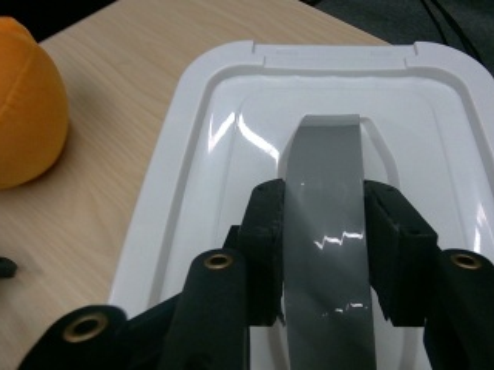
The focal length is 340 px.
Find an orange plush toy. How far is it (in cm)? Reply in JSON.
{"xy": [10, 116], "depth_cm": 24.4}
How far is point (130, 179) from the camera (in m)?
0.305
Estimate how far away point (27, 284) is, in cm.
25.9
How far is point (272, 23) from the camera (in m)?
0.418
